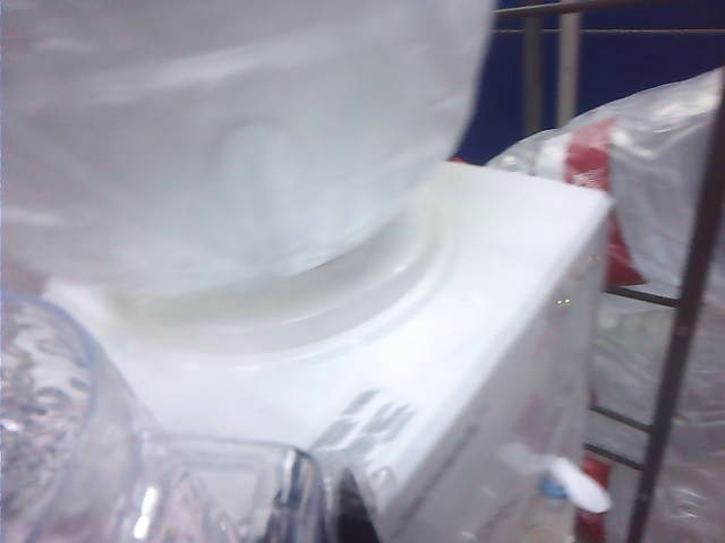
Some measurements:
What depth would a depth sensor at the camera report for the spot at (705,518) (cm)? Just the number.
77.2
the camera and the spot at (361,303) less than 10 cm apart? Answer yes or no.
no
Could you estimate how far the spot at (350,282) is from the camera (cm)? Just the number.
26.0
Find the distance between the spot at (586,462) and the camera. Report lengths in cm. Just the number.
89.4
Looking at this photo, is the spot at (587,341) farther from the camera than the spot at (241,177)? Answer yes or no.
yes
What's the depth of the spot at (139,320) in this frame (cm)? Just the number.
27.9
